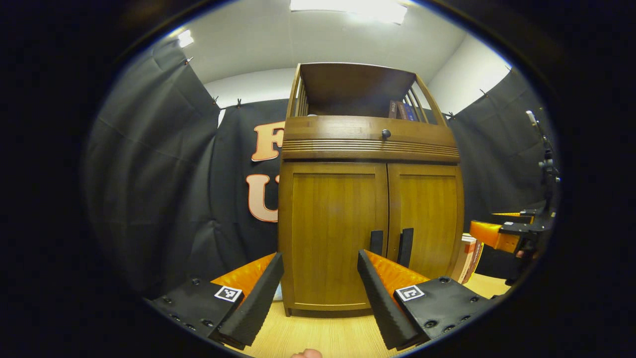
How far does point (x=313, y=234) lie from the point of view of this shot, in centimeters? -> 39.3 centimeters
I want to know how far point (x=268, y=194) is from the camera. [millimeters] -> 909 millimeters
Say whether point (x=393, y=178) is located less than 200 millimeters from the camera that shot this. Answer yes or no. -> no
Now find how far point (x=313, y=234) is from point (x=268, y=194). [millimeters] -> 592 millimeters
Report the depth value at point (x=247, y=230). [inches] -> 36.9 inches
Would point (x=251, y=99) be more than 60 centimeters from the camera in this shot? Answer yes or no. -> yes
